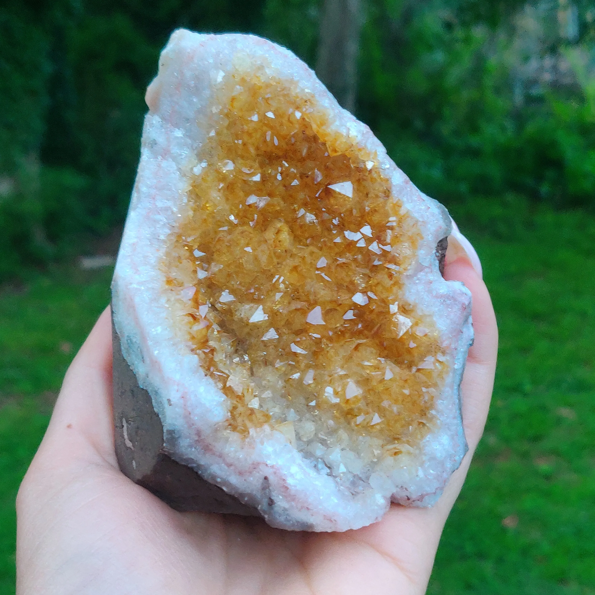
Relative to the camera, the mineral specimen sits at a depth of 18 cm.
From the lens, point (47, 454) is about 19 cm away.
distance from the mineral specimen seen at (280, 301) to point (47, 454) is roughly 6 cm
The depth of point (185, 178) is 18 cm.
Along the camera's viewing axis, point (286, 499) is 17 cm out.
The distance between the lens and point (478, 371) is 21 cm.
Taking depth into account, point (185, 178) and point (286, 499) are 6 cm apart.
